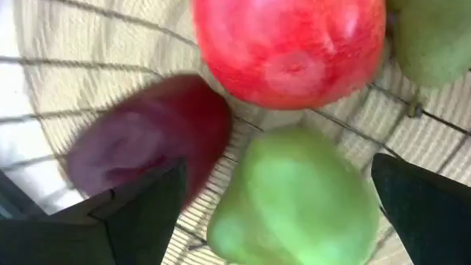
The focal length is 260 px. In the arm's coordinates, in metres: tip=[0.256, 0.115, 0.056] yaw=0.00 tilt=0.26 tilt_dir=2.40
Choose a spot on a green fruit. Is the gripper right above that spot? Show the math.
Green fruit: at (298, 196)
Going straight down, the gripper lands at: (289, 133)
Gap right in the picture ≈ 0.008 m
Gap up in the picture ≈ -0.012 m
Picture right, in the arm's axes = (cos(yaw), sin(yaw)) = (cos(0.00), sin(0.00)) = (1.000, 0.000)
Picture up, in the arm's axes = (-sin(yaw), cos(yaw)) = (0.000, 1.000)
Move = gap right × picture right + gap up × picture up = 0.008 × (1.000, 0.000) + (-0.012) × (0.000, 1.000) = (0.008, -0.012) m
New position = tip + move = (0.256, 0.115) + (0.008, -0.012) = (0.264, 0.103) m
Length of the move = √(0.008² + (-0.012)²) = 0.014 m
Lined up (within 0.02 m)? 0.014 < 0.02, so yes
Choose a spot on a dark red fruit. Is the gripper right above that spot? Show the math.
Dark red fruit: at (151, 135)
Going straight down, the gripper lands at: (289, 133)
Gap right in the picture ≈ -0.058 m
Gap up in the picture ≈ 0.011 m
Picture right, in the arm's axes = (cos(yaw), sin(yaw)) = (cos(0.00), sin(0.00)) = (1.000, 0.000)
Picture up, in the arm's axes = (-sin(yaw), cos(yaw)) = (0.000, 1.000)
Move = gap right × picture right + gap up × picture up = -0.058 × (1.000, 0.000) + 0.011 × (0.000, 1.000) = (-0.058, 0.011) m
New position = tip + move = (0.256, 0.115) + (-0.058, 0.011) = (0.198, 0.126) m
Length of the move = √((-0.058)² + 0.011²) = 0.059 m
Lined up (within 0.02 m)? 0.059 ≥ 0.02, so no
